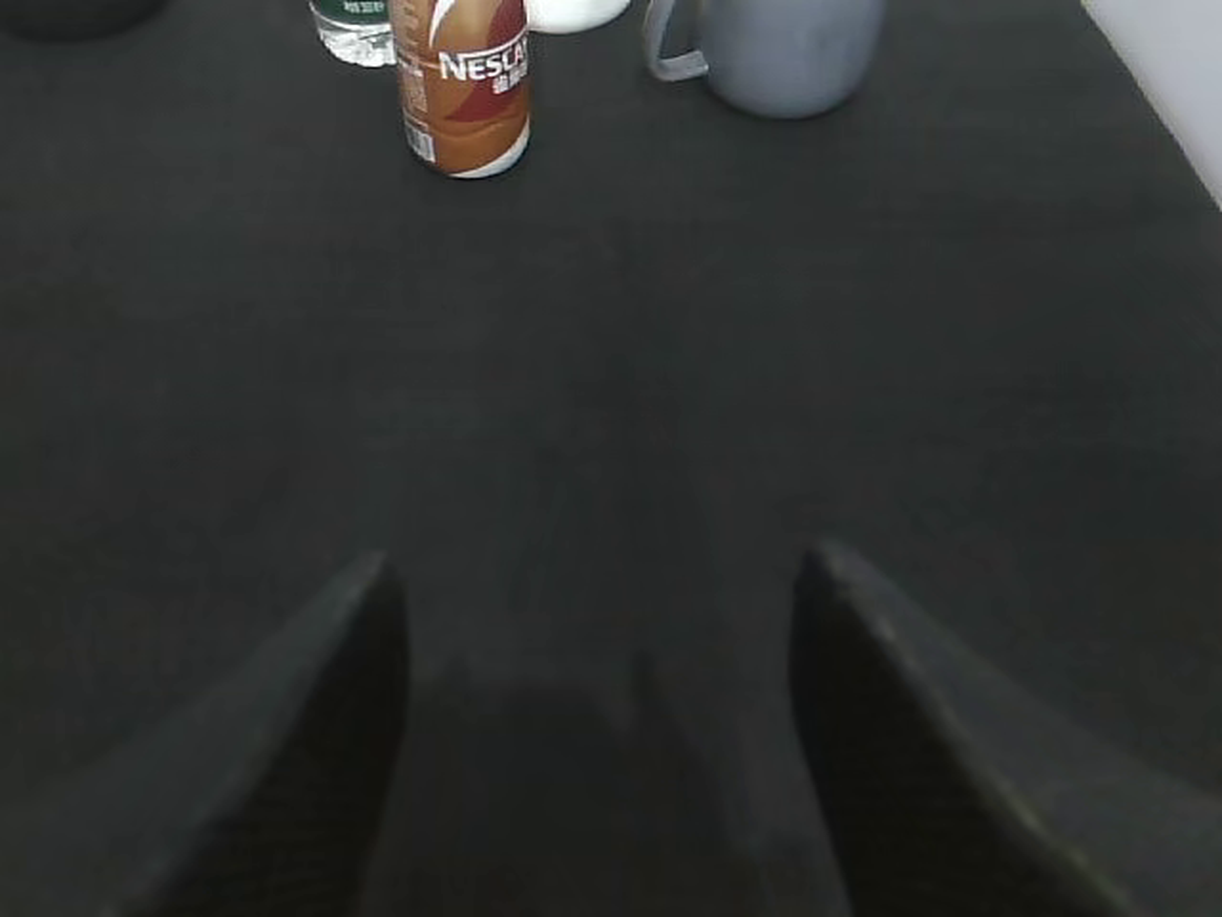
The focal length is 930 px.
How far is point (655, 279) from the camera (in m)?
0.350
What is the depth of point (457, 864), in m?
0.227
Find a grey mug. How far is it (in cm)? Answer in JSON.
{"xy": [774, 46], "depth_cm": 38.9}
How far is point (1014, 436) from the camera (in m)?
0.310
